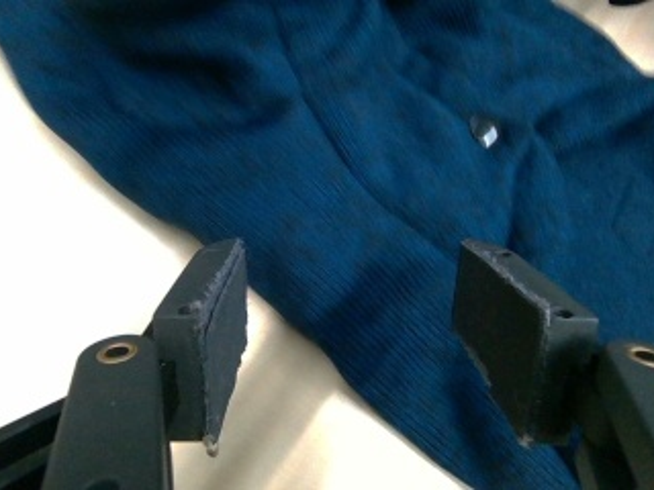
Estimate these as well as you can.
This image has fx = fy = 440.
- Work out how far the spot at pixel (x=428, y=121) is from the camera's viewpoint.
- About 6.7 inches
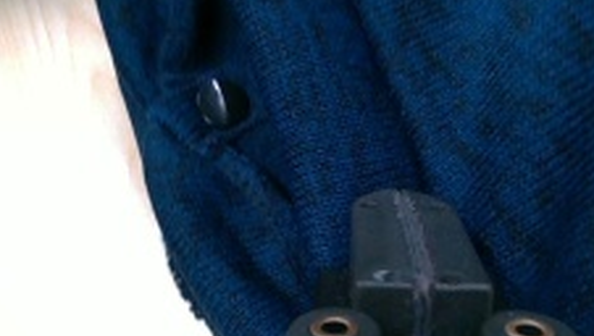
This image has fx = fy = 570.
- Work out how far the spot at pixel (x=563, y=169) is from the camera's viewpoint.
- About 4.9 inches
